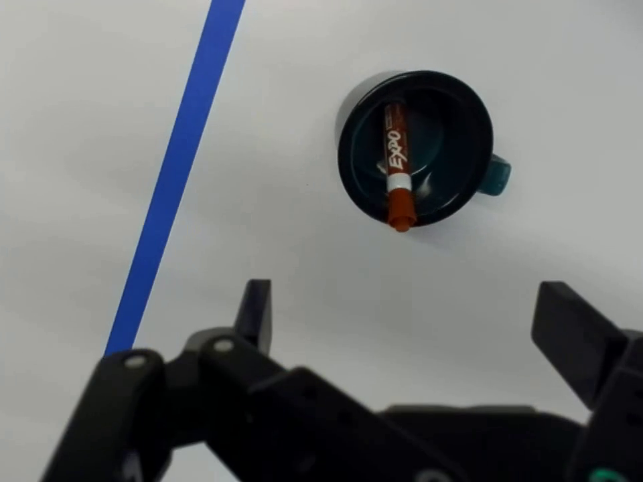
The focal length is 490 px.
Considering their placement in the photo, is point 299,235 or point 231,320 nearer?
point 299,235

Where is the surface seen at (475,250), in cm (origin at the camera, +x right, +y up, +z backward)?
(14.2, -0.8, -45.7)

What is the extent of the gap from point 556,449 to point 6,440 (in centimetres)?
60.1

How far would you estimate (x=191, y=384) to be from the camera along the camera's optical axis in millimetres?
111

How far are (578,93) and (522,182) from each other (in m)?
0.081

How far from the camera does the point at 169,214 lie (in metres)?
0.432

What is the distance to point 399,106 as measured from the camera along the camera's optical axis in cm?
36.6

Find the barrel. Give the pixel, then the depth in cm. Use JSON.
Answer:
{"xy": [397, 137], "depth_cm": 35.3}

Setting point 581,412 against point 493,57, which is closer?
point 493,57

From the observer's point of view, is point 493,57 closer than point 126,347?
Yes

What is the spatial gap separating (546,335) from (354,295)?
0.319m

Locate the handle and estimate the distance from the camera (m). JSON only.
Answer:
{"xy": [495, 175], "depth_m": 0.354}

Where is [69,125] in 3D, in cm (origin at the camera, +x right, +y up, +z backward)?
(-20.7, 9.5, -40.0)

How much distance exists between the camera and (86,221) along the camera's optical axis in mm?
431

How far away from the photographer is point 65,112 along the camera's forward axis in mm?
396

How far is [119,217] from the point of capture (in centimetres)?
43.2

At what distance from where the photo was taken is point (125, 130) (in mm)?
403

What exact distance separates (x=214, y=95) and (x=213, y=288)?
177mm

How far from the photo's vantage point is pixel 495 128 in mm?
414
